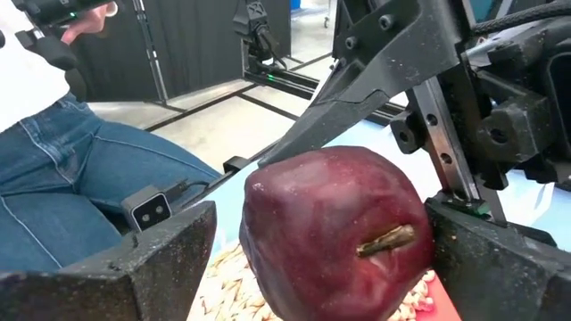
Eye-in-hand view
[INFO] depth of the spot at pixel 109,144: 22.3 in
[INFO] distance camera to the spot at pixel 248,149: 71.8 in
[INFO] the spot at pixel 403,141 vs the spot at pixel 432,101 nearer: The spot at pixel 432,101
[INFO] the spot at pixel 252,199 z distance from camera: 3.5 in
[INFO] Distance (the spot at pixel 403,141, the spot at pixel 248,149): 66.8 in
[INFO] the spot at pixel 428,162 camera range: 18.1 in
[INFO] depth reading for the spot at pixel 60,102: 20.4 in
